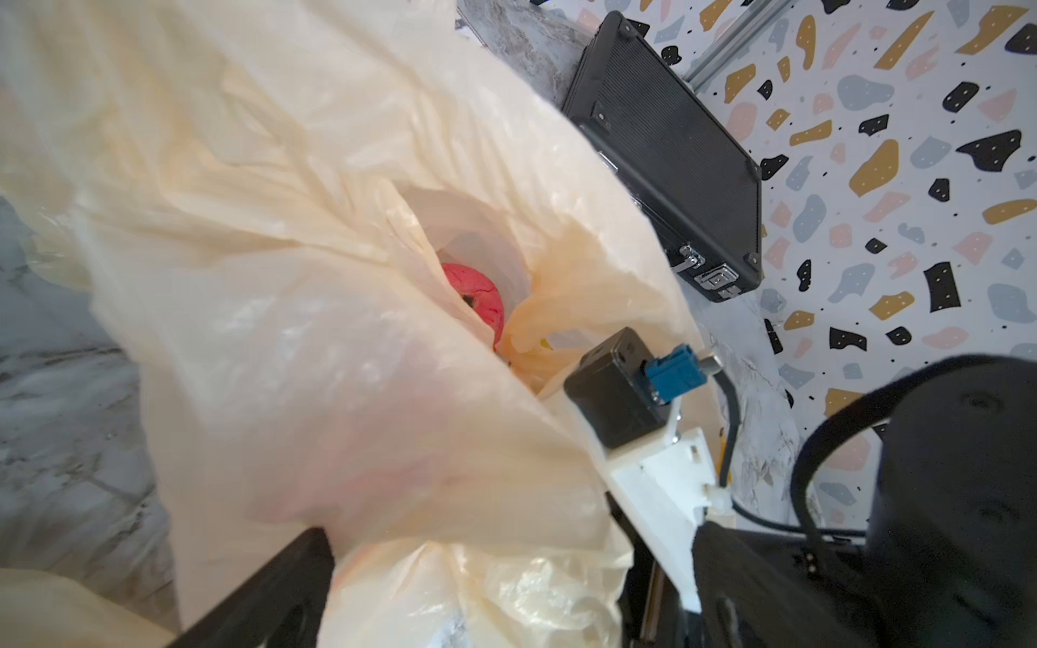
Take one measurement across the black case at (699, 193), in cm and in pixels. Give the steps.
Physical size ≈ 32.1 cm
Endpoints: (592, 41), (760, 280)
Size in the image = √((760 − 592)² + (280 − 41)²) = 292 px
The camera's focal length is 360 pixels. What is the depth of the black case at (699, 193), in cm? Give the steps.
Depth = focal length × physical size / size in the image = 360 × 32.1 / 292 = 39.6 cm
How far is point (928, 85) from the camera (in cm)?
43.8
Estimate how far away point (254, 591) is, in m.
0.066
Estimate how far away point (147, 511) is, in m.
0.186
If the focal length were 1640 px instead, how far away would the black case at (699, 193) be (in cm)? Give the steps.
Depth = focal length × physical size / size in the image = 1640 × 32.1 / 292 = 180.3 cm
